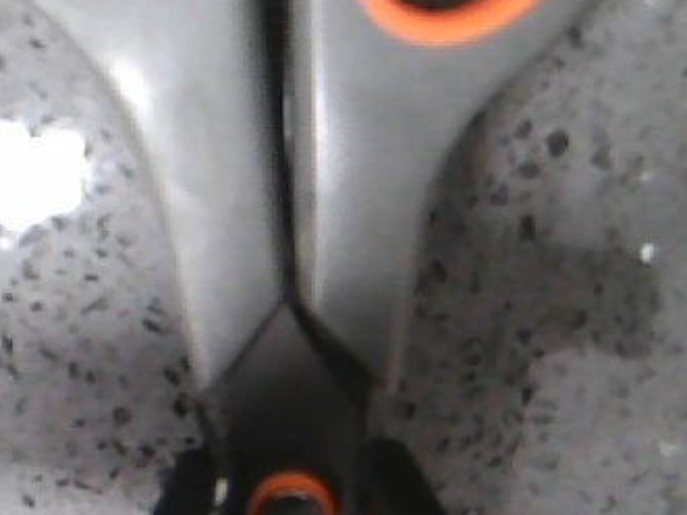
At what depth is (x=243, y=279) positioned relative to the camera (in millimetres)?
106

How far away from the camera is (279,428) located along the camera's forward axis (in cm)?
10.9

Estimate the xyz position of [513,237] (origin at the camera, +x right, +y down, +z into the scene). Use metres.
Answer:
(0.021, -0.002, 0.124)

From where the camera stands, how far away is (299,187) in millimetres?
106

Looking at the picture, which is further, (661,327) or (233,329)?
(661,327)

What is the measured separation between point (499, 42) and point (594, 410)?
0.175 ft

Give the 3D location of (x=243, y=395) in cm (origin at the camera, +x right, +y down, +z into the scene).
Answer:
(-1.1, 1.5, 10.8)

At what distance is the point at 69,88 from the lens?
11.5cm

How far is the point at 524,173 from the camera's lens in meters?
0.12

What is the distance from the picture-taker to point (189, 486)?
0.10 m

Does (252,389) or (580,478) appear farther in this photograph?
(580,478)

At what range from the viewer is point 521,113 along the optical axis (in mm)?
120

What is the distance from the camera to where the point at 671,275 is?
0.13 metres

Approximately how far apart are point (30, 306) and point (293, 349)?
36 millimetres

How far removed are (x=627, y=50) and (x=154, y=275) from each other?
0.201 feet

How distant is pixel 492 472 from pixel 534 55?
2.20 inches

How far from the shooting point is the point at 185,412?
0.418ft

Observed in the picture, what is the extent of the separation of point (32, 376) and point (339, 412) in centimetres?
4.1

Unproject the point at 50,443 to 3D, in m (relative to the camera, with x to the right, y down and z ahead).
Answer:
(-0.037, 0.023, 0.127)

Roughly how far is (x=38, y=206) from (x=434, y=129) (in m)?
0.05

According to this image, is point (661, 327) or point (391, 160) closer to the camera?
point (391, 160)
